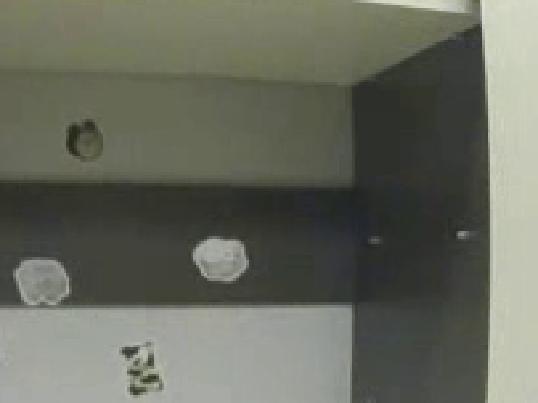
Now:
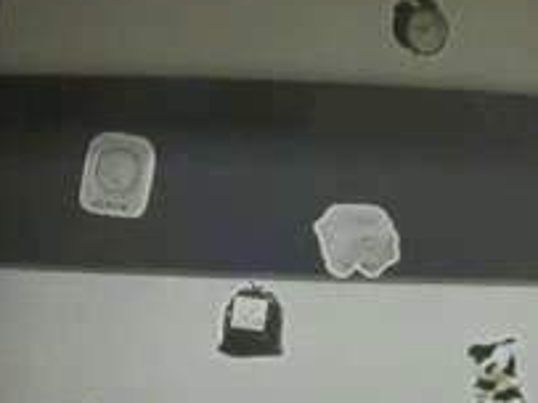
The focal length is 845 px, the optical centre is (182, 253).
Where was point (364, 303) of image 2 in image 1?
[51, 321]
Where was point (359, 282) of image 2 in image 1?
[45, 308]
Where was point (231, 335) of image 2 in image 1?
out of view
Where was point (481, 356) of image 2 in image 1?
[130, 354]
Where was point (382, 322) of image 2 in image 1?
[64, 333]
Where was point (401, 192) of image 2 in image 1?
[72, 250]
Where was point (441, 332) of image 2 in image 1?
[103, 339]
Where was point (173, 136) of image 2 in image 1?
out of view
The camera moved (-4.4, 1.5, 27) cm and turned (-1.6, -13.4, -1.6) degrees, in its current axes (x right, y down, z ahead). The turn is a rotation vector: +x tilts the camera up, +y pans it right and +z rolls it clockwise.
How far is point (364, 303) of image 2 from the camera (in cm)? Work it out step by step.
In image 1: (51, 321)
Lens distortion: too large to triangulate
Depth ~ 44.3 cm
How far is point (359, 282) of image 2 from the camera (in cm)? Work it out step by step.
In image 1: (45, 308)
Lens distortion: too large to triangulate
Depth ~ 44.3 cm
